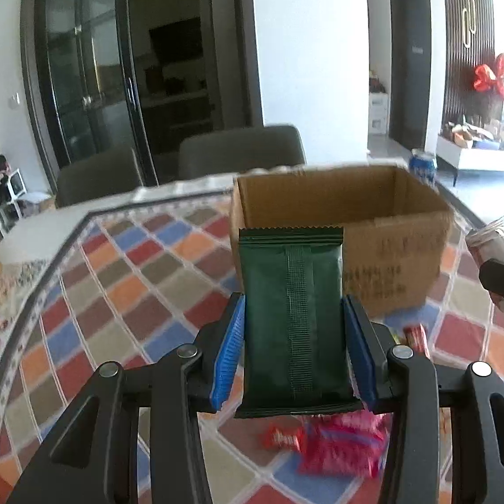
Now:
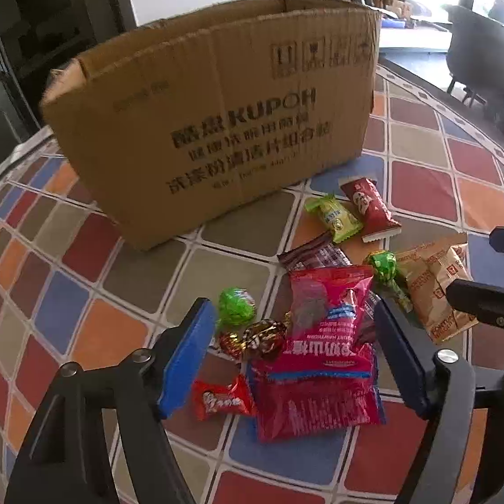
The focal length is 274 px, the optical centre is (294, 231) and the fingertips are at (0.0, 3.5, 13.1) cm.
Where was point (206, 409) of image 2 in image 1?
[273, 441]
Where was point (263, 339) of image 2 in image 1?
[325, 412]
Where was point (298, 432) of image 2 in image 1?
[325, 471]
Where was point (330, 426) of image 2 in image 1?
[346, 471]
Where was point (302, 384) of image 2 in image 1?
[339, 442]
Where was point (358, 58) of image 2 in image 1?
[433, 247]
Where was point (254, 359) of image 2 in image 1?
[315, 422]
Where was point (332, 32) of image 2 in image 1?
[418, 233]
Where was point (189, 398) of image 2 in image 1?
[261, 433]
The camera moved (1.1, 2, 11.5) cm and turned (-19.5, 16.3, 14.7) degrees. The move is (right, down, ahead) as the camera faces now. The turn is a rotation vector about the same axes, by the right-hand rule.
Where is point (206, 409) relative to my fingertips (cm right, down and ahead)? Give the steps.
Same point in image 1: (273, 441)
Lens distortion: too large to triangulate
Depth by eye: about 13.6 cm
Right of the camera: about -5.4 cm
Down from the camera: about 11.0 cm
Offset = (right, down, depth) - fingertips = (-5.4, 11.0, 13.6) - (0.0, 3.5, 13.1) = (-5.4, 7.5, 0.5) cm
Would closing now pinch that exact spot? no
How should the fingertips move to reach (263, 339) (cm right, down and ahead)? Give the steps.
Same point in image 1: (325, 412)
Lens distortion: too large to triangulate
Depth by eye: about 15.6 cm
Right of the camera: about -1.8 cm
Down from the camera: about 6.5 cm
Offset = (right, down, depth) - fingertips = (-1.8, 6.5, 15.6) - (0.0, 3.5, 13.1) = (-1.8, 3.0, 2.5) cm
Would closing now pinch that exact spot? no
